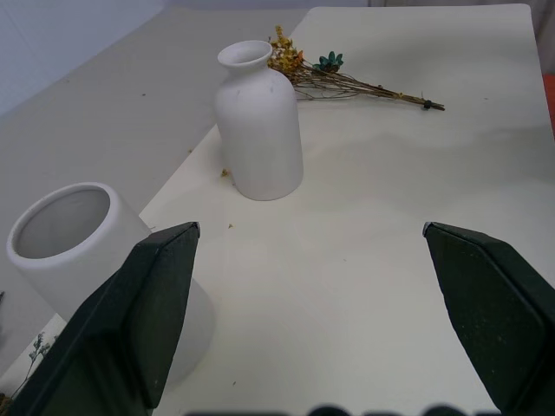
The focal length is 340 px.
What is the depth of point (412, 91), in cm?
44.4
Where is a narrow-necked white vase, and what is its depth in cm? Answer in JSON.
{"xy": [257, 113], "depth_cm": 27.1}
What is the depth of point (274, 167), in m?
0.31
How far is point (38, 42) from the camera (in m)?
0.57
